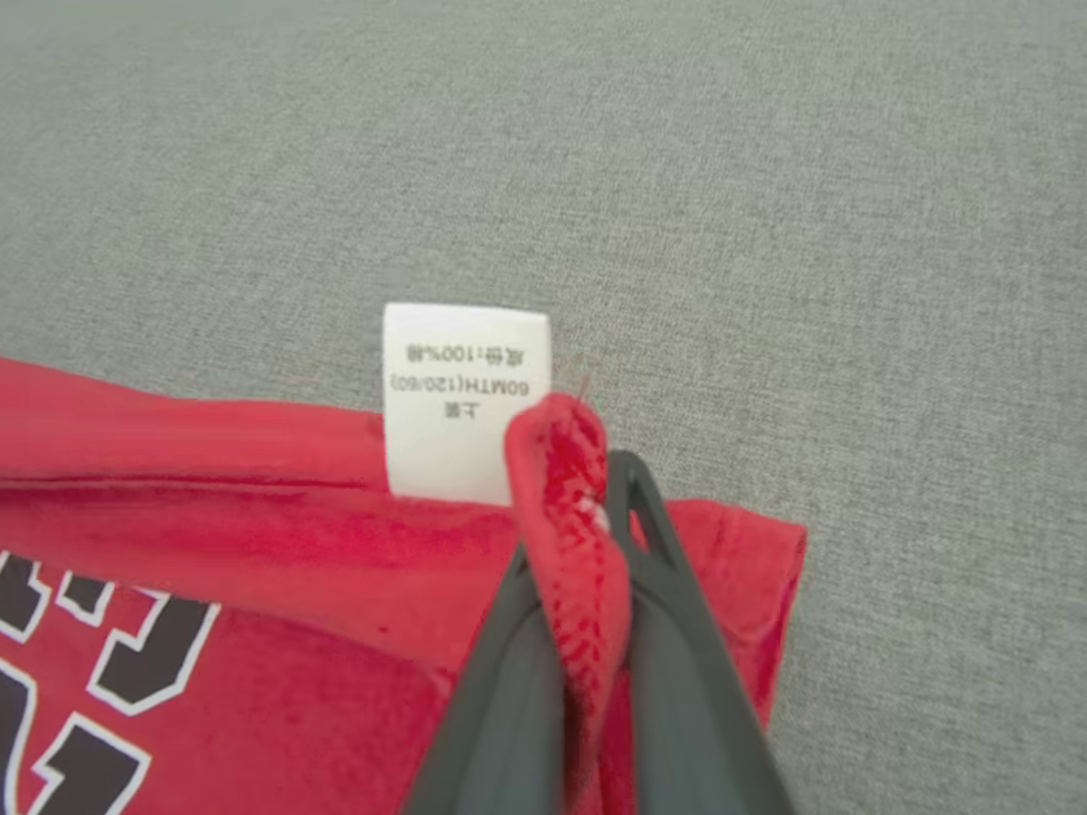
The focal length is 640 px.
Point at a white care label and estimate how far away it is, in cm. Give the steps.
Position in the image: (467, 398)
Edges: (460, 500), (468, 305)
Apparent size = √((468 − 460)² + (500 − 305)²) = 195 px
Physical size ≈ 3.1 cm
Distance = focal length × physical size ÷ apparent size = 640 × 3.1 ÷ 195 = 10.2 cm
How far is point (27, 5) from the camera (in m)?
0.416
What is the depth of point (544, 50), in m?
0.265
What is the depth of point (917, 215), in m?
0.190
